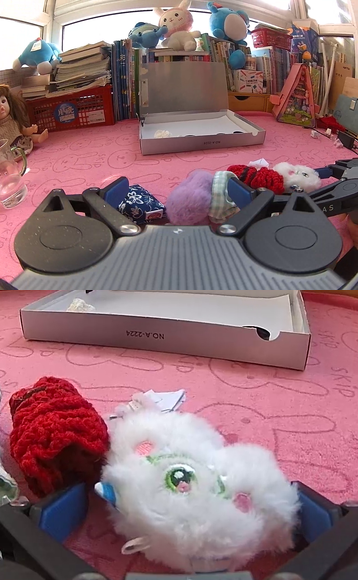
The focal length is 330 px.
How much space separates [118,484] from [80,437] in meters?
0.03

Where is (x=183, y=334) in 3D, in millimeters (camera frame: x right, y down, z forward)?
(4, -88, 285)

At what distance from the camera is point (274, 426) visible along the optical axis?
0.22 m

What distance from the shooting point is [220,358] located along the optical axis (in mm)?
291

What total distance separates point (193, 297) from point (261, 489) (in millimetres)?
386

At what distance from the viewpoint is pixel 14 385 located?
259mm

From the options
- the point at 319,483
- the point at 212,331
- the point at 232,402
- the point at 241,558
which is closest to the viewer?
the point at 241,558

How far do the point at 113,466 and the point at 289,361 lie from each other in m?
0.20

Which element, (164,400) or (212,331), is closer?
(164,400)

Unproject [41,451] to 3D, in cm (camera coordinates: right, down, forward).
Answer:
(-5.5, 0.8, 12.9)

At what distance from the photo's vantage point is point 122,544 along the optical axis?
14.8 centimetres

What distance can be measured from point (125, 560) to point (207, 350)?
7.99 inches

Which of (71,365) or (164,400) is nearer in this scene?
(164,400)

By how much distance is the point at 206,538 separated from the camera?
11.0 cm

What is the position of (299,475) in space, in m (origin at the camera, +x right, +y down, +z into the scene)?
(0.067, 0.024, 0.181)

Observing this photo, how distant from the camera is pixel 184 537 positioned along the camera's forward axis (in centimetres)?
11.1

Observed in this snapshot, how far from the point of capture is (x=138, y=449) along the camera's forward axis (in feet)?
0.46

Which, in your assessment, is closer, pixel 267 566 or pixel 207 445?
pixel 267 566

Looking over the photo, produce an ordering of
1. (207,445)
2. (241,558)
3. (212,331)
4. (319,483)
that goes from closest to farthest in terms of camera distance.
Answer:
(241,558), (207,445), (319,483), (212,331)

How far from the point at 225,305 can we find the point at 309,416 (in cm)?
25.1

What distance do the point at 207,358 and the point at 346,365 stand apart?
0.440 feet

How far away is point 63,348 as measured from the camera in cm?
31.6

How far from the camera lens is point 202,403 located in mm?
237
